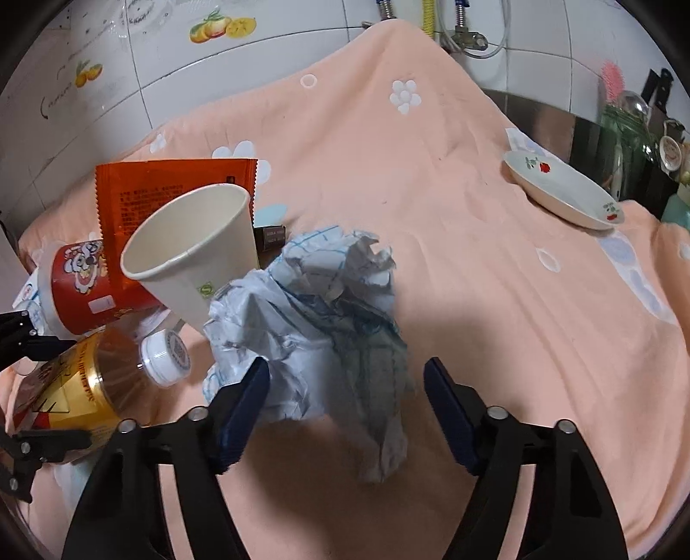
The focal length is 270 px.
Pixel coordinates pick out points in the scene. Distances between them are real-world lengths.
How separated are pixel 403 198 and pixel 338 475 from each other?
23.8 centimetres

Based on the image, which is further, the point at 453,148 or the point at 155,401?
the point at 453,148

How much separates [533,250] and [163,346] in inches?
10.46

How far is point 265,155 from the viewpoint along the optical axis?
31.8 centimetres

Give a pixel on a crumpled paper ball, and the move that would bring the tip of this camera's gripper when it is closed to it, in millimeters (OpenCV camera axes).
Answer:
[319, 318], offset (-10, -27, -32)

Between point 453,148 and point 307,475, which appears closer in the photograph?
point 307,475

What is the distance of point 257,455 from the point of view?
111 mm

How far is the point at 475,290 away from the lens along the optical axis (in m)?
0.159

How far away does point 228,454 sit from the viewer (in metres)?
0.061

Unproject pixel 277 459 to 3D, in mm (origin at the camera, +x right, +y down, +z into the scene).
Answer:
(-33, 82, 109)

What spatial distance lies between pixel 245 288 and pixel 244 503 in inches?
4.14

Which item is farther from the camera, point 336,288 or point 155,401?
point 155,401

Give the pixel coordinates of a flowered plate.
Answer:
[565,189]

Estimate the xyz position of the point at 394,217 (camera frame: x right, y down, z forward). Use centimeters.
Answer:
(4.5, -6.7, 22.7)

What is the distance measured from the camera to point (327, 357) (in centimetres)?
9.7

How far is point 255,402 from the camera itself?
0.086 m

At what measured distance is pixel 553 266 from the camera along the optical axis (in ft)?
0.534

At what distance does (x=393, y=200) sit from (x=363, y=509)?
24.8 cm

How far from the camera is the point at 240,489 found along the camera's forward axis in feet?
0.321
